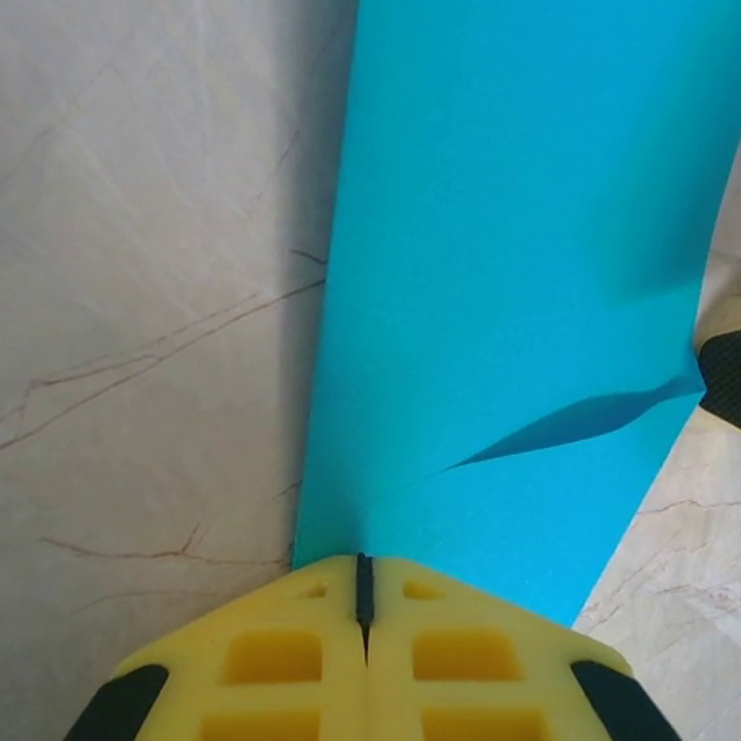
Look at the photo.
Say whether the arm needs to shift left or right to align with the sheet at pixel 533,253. right
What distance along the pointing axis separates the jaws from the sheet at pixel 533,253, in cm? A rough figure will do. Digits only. 3
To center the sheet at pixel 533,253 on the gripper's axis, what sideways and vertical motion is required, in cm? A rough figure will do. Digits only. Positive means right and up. [3, 4]
